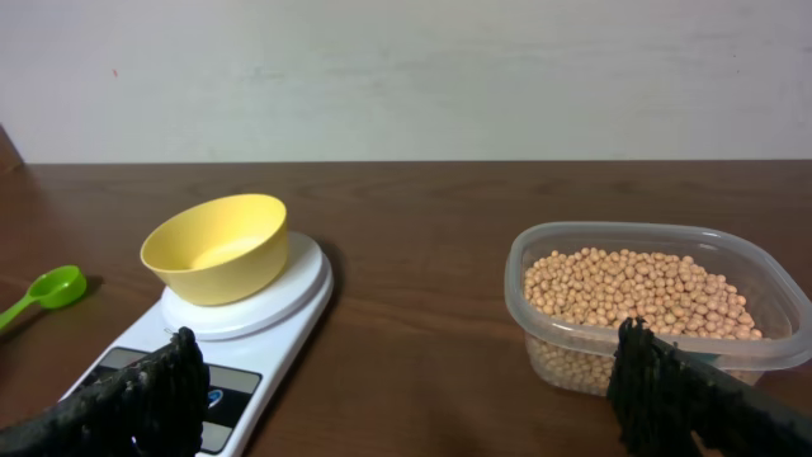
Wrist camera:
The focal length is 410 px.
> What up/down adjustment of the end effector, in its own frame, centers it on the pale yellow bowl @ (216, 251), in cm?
10.9 cm down
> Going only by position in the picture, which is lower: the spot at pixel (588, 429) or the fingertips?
the spot at pixel (588, 429)
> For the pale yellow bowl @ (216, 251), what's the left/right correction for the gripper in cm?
17.4 cm left
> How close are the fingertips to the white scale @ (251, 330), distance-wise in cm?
24.3 cm
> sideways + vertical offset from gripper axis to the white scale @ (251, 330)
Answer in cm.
11.3 cm left, then 12.7 cm down
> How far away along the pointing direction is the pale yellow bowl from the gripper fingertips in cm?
26.4 cm
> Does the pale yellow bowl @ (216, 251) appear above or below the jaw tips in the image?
above
